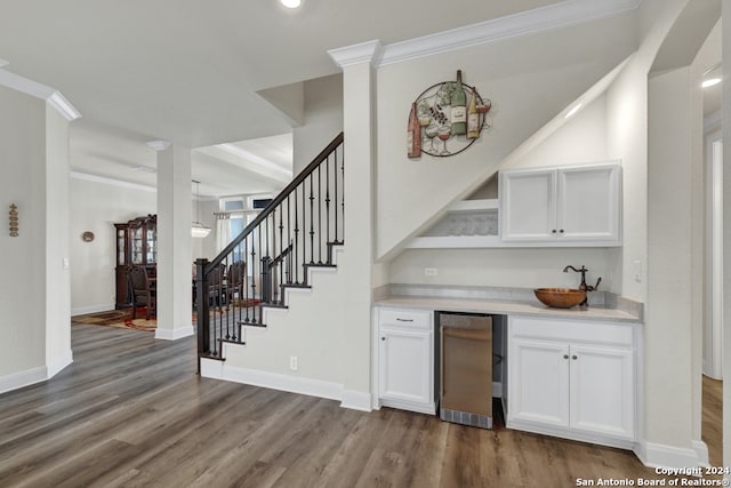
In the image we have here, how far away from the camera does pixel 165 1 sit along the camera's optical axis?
7.27ft

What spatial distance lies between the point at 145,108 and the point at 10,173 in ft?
4.49

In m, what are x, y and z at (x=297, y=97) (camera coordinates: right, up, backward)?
(-0.81, 1.73, -4.06)

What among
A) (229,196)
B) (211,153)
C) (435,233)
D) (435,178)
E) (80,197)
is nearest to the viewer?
(435,178)

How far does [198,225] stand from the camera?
721cm

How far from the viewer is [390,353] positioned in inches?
108

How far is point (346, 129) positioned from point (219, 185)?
6241 millimetres

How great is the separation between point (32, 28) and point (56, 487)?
3.06 meters

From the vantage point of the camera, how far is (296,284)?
125 inches

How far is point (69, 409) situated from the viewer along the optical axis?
281cm

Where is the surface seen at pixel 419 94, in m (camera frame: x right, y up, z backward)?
(0.43, 1.19, -2.73)

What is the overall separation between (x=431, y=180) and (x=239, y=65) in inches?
76.6

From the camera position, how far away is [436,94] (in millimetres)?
2670

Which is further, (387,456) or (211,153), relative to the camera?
(211,153)

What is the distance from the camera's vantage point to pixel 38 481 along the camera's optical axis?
6.37ft

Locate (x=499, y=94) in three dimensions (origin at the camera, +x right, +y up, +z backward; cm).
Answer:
(99, 110, -252)

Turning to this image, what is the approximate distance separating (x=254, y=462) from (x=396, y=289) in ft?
5.72

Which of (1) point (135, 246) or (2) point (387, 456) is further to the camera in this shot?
(1) point (135, 246)

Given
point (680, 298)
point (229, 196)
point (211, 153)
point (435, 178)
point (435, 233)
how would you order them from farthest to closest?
point (229, 196), point (211, 153), point (435, 233), point (435, 178), point (680, 298)

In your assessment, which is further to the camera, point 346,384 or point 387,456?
point 346,384

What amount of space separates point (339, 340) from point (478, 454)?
1323 millimetres

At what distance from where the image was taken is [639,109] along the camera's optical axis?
7.03ft

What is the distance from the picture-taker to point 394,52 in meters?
2.76
